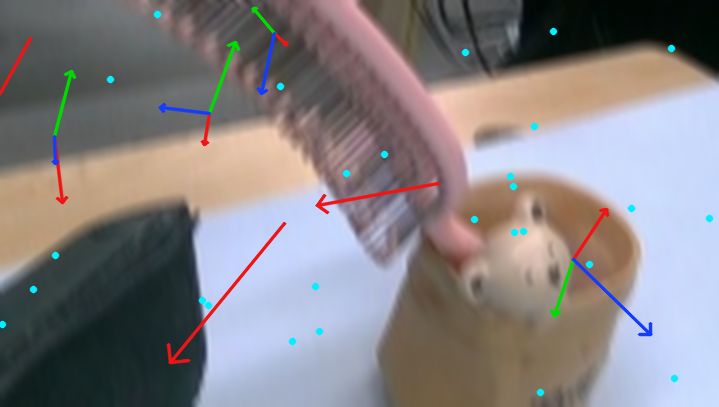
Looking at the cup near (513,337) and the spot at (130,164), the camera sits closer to the cup near (513,337).
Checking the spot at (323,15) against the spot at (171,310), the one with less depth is the spot at (171,310).
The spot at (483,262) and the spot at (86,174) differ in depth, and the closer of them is the spot at (483,262).
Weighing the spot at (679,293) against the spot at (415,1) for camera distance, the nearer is the spot at (679,293).
